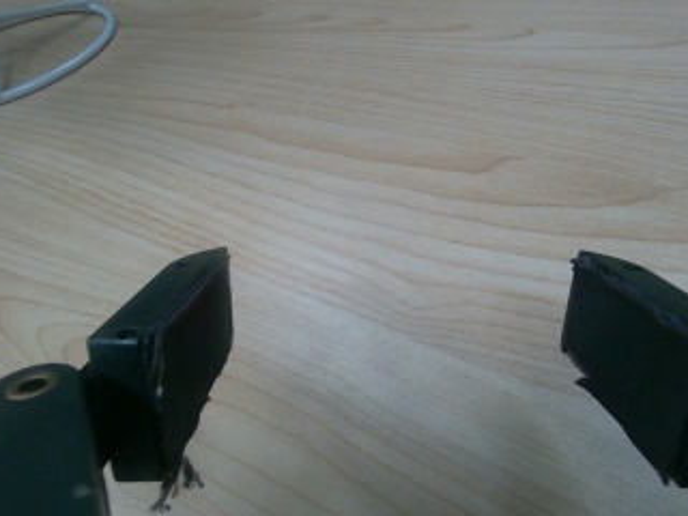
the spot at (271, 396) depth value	12.8 centimetres.
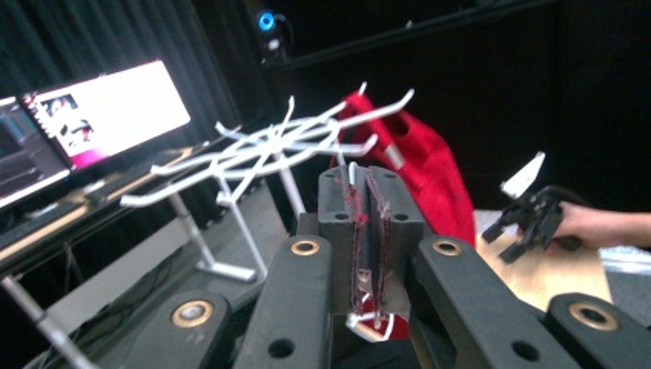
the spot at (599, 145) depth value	115.5 centimetres.
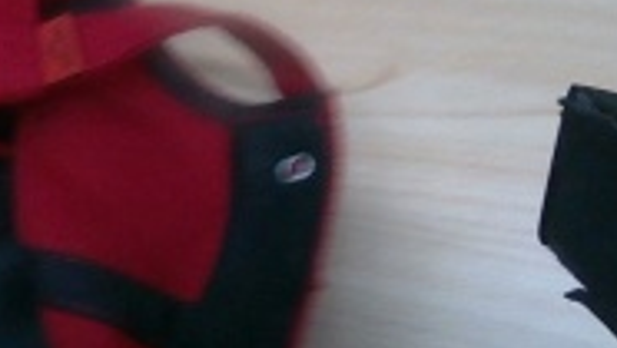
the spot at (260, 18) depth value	25.3 centimetres.
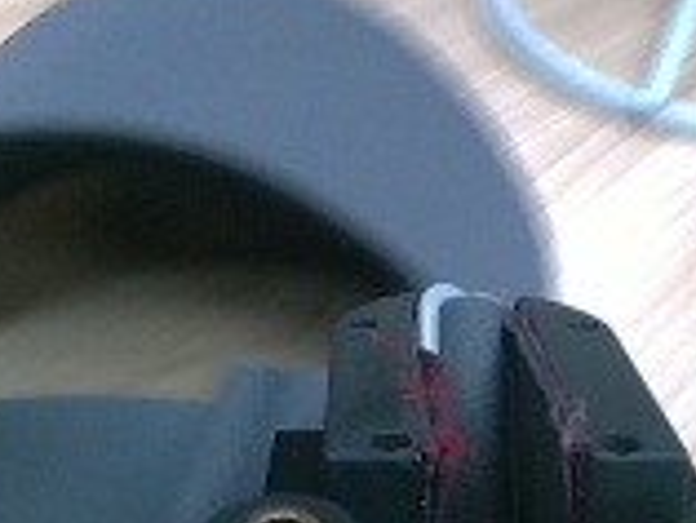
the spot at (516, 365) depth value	9.7 centimetres.
